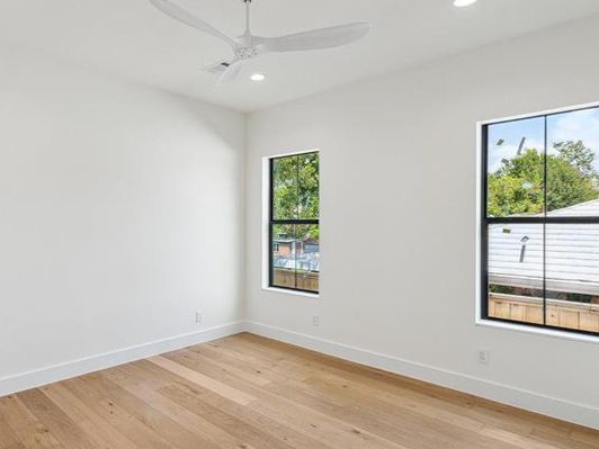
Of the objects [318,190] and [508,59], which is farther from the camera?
[318,190]

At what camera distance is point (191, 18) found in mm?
2206

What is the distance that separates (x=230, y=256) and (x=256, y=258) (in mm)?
319

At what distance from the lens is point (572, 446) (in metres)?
3.01

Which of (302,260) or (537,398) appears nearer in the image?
(537,398)

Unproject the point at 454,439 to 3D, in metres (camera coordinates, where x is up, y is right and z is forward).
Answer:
(-1.37, 0.94, 2.96)

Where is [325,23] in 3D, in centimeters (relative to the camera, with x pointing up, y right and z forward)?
(138, 15, 307)

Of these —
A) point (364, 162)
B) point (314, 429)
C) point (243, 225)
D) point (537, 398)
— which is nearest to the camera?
point (314, 429)

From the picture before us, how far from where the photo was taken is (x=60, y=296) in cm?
337

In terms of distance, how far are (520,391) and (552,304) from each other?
67 cm

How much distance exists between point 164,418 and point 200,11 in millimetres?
2765

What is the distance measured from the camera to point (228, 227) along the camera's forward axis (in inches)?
200

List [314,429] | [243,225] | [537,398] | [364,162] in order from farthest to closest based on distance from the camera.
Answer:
[243,225]
[364,162]
[537,398]
[314,429]

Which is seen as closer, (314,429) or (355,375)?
(314,429)

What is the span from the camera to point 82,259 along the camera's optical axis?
3.54 meters

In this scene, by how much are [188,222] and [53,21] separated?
2.34 m

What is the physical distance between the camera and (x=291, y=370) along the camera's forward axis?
3990mm

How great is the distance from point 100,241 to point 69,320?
0.75 m

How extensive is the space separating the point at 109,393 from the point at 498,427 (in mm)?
2796

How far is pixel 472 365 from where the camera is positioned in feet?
12.2

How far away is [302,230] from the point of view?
499 cm

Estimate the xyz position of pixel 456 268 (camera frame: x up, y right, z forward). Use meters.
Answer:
(-0.36, 1.22, 3.80)

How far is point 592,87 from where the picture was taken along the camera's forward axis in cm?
331
